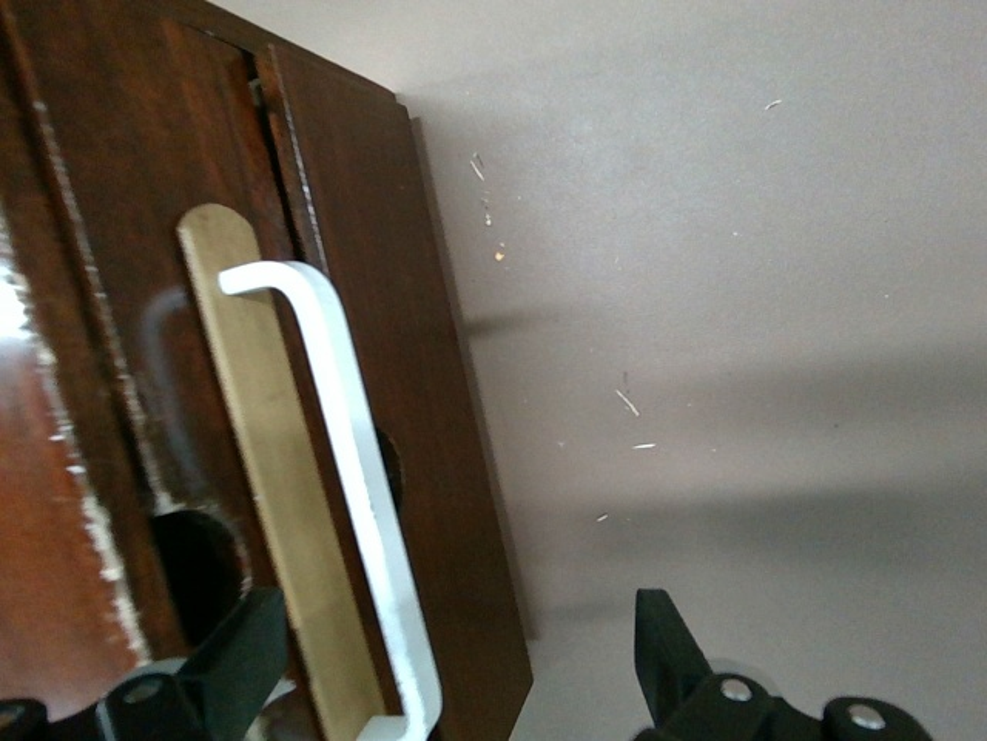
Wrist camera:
how far is the handle seen at [313, 300] off the gripper centerline, left or right? Reply in plain English.
It comes to 42 mm left.
What's the approach distance from the fingertips to the handle seen at [313, 300]? Reply in plain English.
About 14 mm along the axis.
In the image, to point at the handle seen at [313, 300], up or down for the end effector? Reply in plain English.
Up in the wrist-cam view.
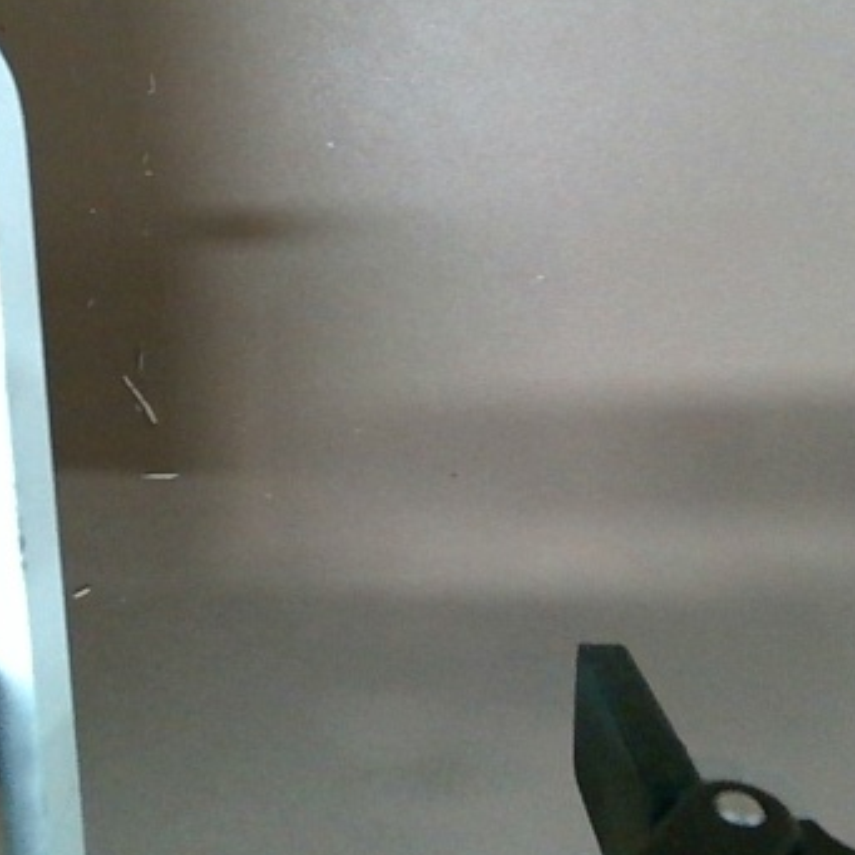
how far is the white bar handle seen at [36, 828] off the gripper centerline, left or right? Reply in plain English.
It comes to 36 mm left.
In the image, to point at the white bar handle seen at [36, 828], up or down for the end effector? Reply in plain English.
Down in the wrist-cam view.
